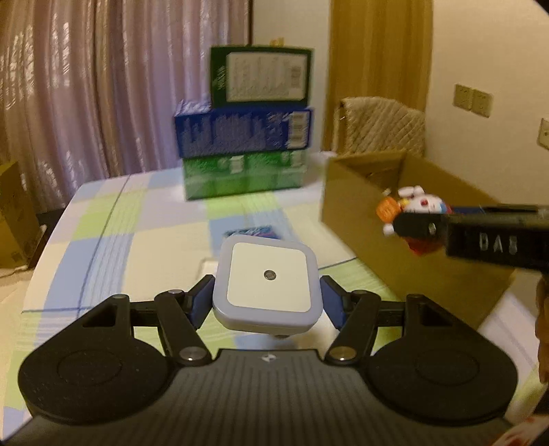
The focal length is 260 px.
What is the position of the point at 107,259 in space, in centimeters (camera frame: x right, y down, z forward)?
(-27.2, 7.0, 36.6)

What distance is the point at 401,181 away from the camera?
1.668 feet

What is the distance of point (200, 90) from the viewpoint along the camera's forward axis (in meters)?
1.259

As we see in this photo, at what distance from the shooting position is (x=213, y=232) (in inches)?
17.45

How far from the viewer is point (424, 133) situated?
82.6 cm

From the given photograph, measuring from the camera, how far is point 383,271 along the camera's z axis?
337 mm

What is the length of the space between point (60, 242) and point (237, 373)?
1.733ft

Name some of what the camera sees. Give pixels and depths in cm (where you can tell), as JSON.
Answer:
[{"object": "open cardboard box", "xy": [377, 220]}, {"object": "toy", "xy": [415, 206], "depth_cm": 16.6}, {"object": "small blue-topped clear box", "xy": [252, 233]}, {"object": "square white night light", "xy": [268, 286], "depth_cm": 13.9}, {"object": "checked table", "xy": [137, 233], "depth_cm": 43.0}]

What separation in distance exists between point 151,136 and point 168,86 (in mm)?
298

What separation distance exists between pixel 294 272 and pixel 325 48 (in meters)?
0.752

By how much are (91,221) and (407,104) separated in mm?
1072

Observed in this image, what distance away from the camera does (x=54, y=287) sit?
29.6 centimetres

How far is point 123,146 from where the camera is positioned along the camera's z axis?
1.258m

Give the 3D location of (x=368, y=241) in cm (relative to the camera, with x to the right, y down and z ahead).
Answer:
(14.7, 3.4, 35.7)

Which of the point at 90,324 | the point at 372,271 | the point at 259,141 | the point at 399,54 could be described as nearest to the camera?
the point at 90,324

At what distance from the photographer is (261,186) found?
1.818 ft

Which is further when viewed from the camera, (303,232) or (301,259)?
(303,232)

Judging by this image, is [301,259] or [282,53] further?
[282,53]
